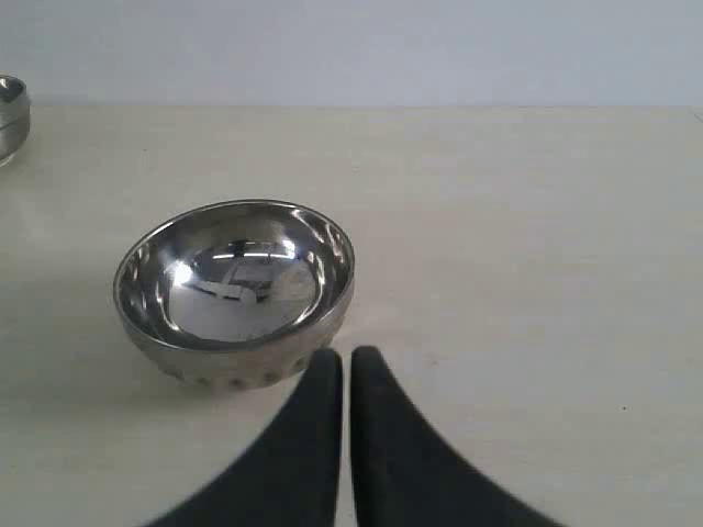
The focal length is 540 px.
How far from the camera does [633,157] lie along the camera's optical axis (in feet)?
1.826

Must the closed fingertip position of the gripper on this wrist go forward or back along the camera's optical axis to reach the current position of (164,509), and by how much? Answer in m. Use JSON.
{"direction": "forward", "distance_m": 0.148}

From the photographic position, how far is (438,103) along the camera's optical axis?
0.662 meters

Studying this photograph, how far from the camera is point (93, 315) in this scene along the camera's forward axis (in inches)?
14.88

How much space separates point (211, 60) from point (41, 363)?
411 mm

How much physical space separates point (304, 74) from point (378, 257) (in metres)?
0.310

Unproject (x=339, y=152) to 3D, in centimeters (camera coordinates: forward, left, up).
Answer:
(57.3, 1.1, 9.5)

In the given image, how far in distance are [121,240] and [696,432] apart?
42.0 centimetres

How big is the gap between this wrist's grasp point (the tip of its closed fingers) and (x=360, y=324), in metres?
0.250

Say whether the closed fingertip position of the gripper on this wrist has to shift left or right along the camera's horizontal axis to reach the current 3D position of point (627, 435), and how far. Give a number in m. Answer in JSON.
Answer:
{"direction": "right", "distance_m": 0.153}

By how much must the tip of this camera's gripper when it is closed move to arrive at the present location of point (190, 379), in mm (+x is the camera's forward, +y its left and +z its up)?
(156, 80, -38)

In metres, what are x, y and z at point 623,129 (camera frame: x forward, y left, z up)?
(0.611, -0.306, 0.126)

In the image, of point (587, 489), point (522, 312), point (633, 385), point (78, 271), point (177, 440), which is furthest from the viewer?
point (78, 271)

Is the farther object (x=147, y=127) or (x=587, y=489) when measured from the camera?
(x=147, y=127)

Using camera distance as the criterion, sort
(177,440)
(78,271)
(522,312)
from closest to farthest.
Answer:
1. (177,440)
2. (522,312)
3. (78,271)

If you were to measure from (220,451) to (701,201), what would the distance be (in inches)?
18.05

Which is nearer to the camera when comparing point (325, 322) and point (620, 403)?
point (325, 322)

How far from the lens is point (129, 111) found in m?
0.658

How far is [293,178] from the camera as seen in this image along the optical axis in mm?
527

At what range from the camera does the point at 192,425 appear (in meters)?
0.307

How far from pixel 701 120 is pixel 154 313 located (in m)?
0.633

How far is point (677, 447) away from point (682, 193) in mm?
289

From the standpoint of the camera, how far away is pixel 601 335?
360 mm

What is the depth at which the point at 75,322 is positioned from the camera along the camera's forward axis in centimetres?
37.2

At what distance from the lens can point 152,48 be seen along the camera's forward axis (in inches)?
24.74

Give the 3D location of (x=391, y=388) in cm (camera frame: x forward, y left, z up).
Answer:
(9.6, -0.7, -2.6)

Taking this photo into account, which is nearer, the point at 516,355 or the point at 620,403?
the point at 620,403
